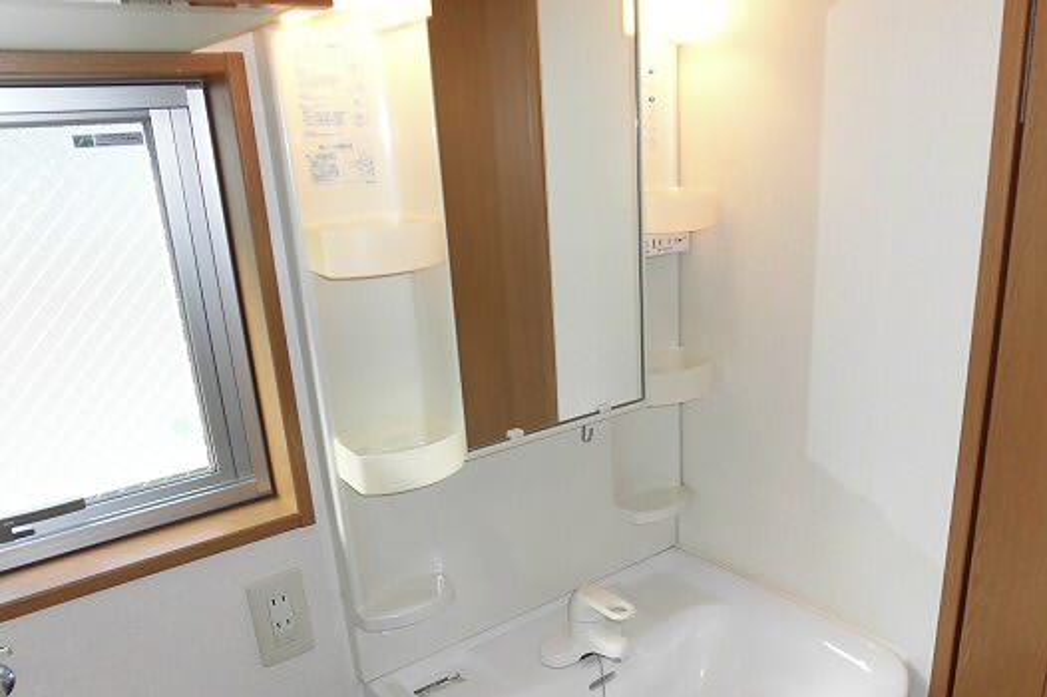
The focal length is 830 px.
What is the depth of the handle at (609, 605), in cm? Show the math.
Endpoints: (577, 590), (633, 616)
Physical size ≈ 8.9 cm
Apparent size = √((633 − 577)² + (616 − 590)²) = 62 px
Distance = focal length × physical size ÷ apparent size = 830 × 8.9 ÷ 62 = 119.1 cm
